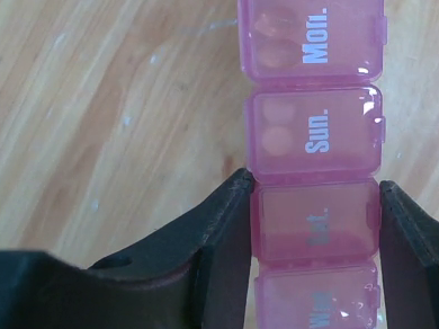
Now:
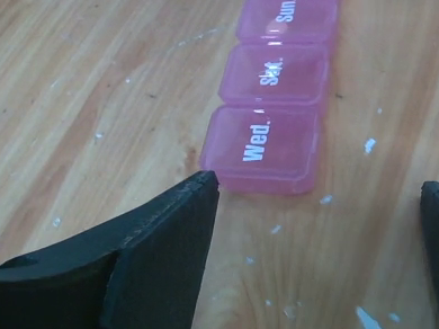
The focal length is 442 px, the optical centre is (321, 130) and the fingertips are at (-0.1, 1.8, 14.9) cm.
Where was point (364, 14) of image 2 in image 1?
[404, 44]
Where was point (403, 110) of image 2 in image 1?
[417, 159]
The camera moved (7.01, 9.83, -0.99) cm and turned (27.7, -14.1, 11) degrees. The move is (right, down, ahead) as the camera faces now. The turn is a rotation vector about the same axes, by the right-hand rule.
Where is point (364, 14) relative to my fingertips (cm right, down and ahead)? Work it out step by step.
In image 1: (404, 44)
Lens distortion: small
With the camera's turn undone = (404, 44) rotated by (-27.7, 14.1, -11) degrees = (530, 236)
Disparity in y = 236 - 14 = 222 px
Pixels from centre = 236 - 130 = 106 px
Depth = (focal length * move down - pixels from centre * move ahead) / disparity = (442 * 9.83 - 106 * (-0.99)) / 222 = (4344.86 - (-104.94)) / 222 = 4449.8 / 222 = 20.0 cm
Right of the camera = (x - centre x) * depth / focal length = (364 - 321) * 20.0 / 442 = 1.9 cm
Down from the camera = (y - centre y) * depth / focal length = (14 - 130) * 20.0 / 442 = -5.2 cm
Offset = (right, down, depth) - fingertips = (1.9, -5.2, 20.0) - (-0.1, 1.8, 14.9) = (2.0, -7.0, 5.1) cm
Between the fingers? no
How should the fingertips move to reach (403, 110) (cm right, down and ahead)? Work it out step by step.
In image 1: (417, 159)
Lens distortion: small
With the camera's turn undone = (417, 159) rotated by (-27.7, 14.1, -11) degrees = (599, 377)
Disparity in y = 377 - 110 = 267 px
Pixels from centre = 377 - 130 = 247 px
Depth = (focal length * move down - pixels from centre * move ahead) / disparity = (442 * 9.83 - 247 * (-0.99)) / 267 = (4344.86 - (-244.53)) / 267 = 4589.39 / 267 = 17.2 cm
Right of the camera = (x - centre x) * depth / focal length = (403 - 321) * 17.2 / 442 = 3.2 cm
Down from the camera = (y - centre y) * depth / focal length = (110 - 130) * 17.2 / 442 = -0.8 cm
Offset = (right, down, depth) - fingertips = (3.2, -0.8, 17.2) - (-0.1, 1.8, 14.9) = (3.3, -2.6, 2.3) cm
Between the fingers? no
